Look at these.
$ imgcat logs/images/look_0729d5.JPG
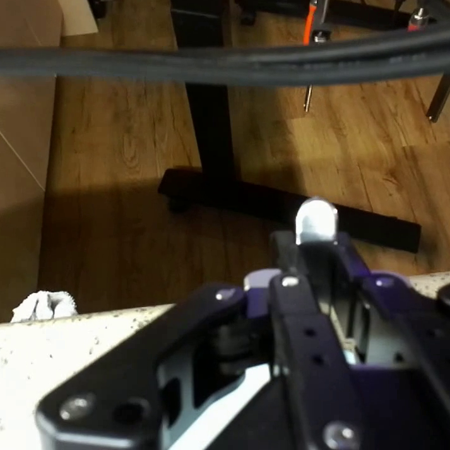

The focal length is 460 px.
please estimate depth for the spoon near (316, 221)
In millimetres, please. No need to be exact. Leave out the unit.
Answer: 163
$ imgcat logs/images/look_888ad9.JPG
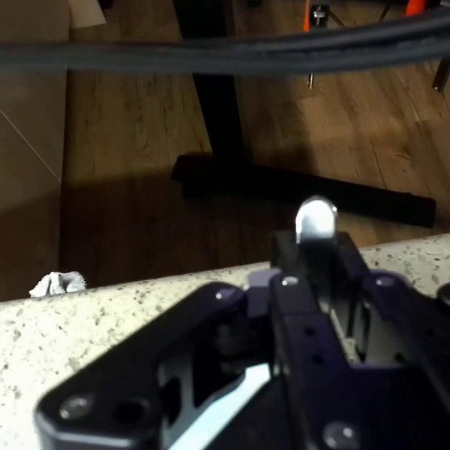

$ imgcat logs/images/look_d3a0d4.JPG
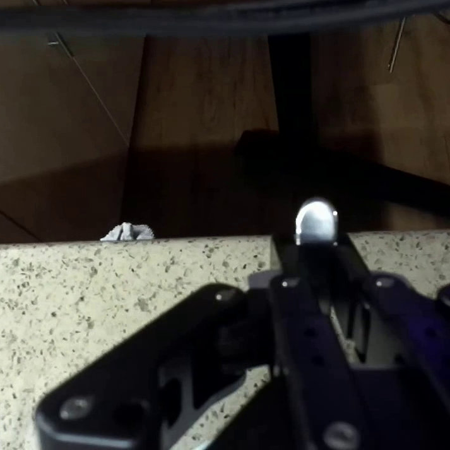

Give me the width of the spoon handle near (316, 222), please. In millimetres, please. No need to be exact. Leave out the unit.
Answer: 14
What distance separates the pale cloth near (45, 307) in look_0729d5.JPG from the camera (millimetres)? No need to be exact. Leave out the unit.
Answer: 346
